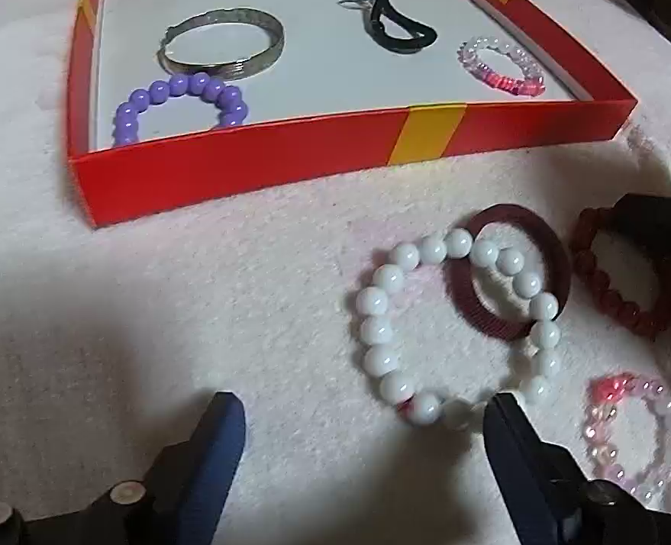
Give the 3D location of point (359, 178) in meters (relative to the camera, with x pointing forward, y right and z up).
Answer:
(0.175, 0.009, 0.036)

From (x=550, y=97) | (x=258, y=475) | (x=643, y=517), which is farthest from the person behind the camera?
(x=550, y=97)

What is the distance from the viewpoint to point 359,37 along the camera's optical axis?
0.754 feet

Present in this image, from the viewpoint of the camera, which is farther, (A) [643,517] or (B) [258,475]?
(B) [258,475]

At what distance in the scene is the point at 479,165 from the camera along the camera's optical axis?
189mm

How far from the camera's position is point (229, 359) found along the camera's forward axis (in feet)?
0.432

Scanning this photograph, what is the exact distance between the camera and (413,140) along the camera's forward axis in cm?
17.0

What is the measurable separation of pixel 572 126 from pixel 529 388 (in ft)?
0.449

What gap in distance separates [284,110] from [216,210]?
0.188 feet

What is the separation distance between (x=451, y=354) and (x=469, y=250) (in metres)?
0.038

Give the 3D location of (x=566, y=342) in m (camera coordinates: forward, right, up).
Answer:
(0.147, 0.080, -0.024)

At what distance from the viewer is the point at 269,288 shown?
14.6 centimetres

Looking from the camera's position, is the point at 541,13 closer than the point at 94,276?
No

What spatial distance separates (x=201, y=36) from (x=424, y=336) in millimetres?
187

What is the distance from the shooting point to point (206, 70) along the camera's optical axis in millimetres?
187

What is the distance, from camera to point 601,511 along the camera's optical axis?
0.215 ft

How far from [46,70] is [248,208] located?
16.1 cm

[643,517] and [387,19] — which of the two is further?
[387,19]

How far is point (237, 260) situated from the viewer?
149 millimetres

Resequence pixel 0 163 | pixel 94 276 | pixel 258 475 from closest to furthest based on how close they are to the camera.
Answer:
pixel 258 475 → pixel 94 276 → pixel 0 163

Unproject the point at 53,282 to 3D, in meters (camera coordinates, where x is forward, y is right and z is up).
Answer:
(0.137, -0.095, -0.003)

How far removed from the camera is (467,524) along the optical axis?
0.373 ft

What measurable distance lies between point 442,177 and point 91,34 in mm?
189
